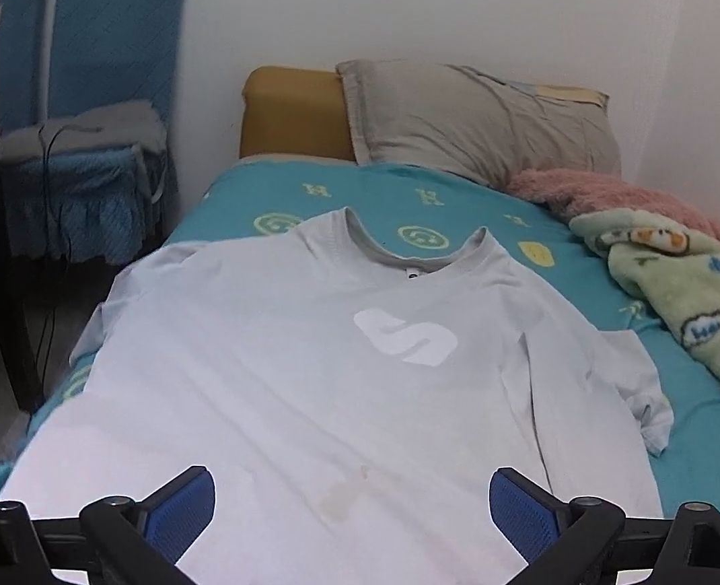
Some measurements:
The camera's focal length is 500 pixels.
Prompt: What's the range from the camera to the bed at [686, 370]? Tell me briefly.
Response: Approximately 0.548 m.

Prompt: How much further from the lens than the spot at [128, 574] is the shirt at [322, 370]? Tell me briefly.
Response: Just about 0.318 m.

Prompt: Say the depth of the spot at [307, 525]. Tell me briefly.
Response: About 0.256 m.

